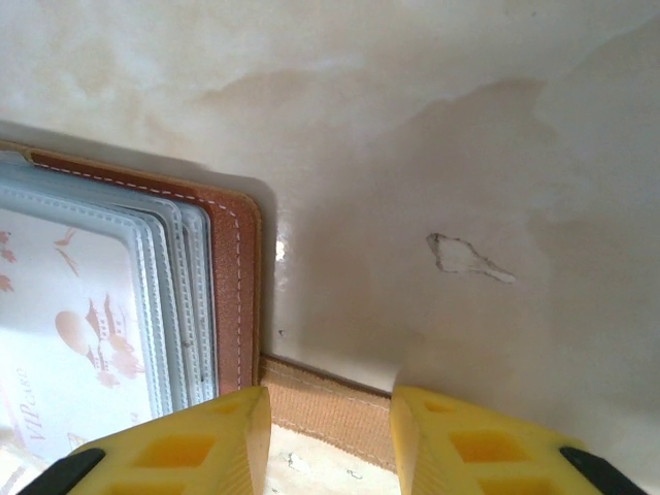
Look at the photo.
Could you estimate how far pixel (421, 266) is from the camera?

77 mm

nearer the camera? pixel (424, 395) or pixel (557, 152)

pixel (557, 152)

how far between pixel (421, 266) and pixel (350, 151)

25 mm

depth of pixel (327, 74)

68 mm

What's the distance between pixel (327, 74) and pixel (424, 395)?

64 mm

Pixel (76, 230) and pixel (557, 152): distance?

89 mm

